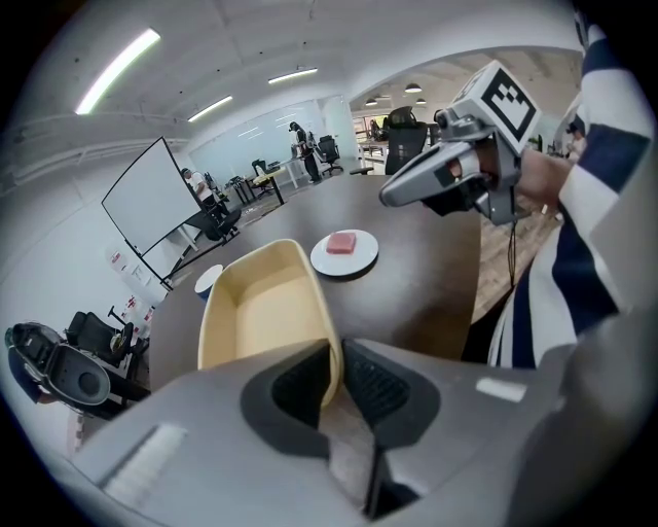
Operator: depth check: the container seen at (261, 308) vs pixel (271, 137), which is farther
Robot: pixel (271, 137)
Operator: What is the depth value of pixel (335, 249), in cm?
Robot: 35.6
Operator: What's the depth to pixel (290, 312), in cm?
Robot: 15.7
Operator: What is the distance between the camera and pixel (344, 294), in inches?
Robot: 11.4
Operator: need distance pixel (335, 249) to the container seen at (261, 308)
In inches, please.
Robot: 8.9
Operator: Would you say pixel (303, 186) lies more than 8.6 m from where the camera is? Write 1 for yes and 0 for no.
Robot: 0
